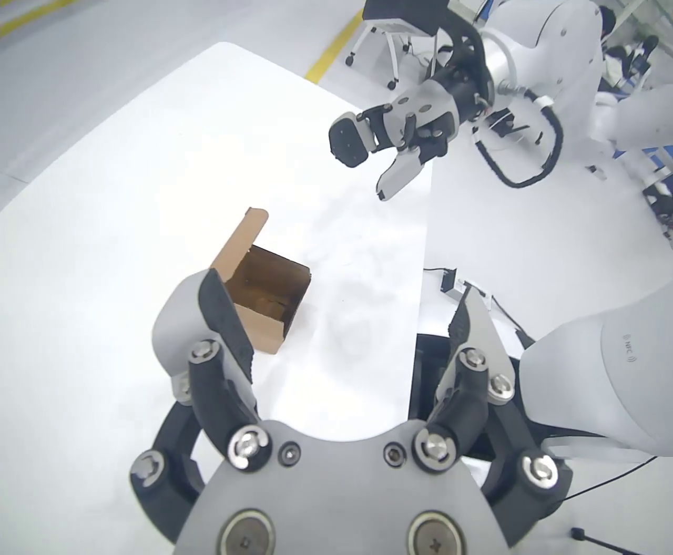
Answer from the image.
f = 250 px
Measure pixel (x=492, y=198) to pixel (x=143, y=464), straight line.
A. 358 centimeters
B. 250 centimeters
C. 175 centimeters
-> B
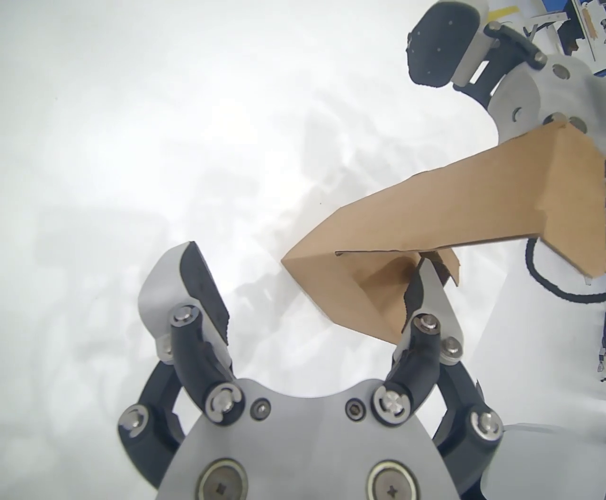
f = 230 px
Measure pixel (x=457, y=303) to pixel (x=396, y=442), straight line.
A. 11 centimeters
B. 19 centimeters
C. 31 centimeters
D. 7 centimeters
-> C
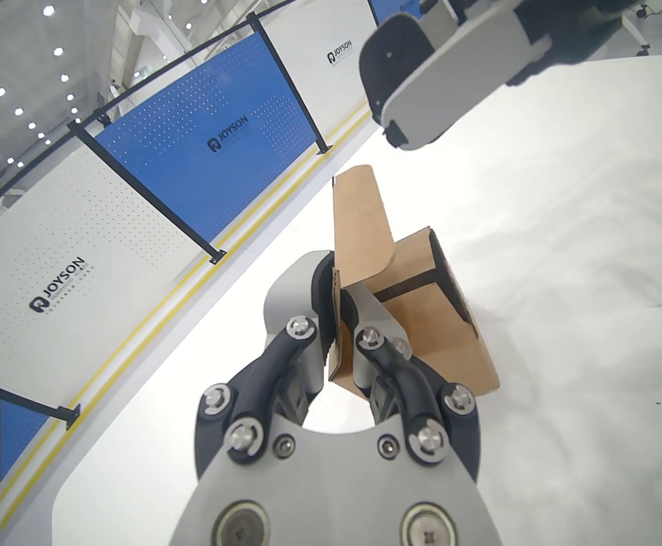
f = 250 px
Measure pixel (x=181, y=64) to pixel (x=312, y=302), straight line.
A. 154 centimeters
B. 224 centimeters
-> B
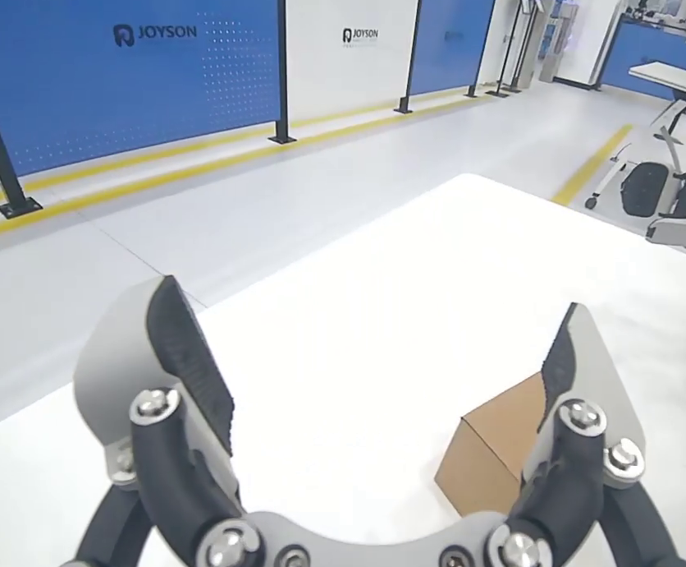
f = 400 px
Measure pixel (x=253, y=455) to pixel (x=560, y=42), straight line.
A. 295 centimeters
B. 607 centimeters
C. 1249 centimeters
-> B
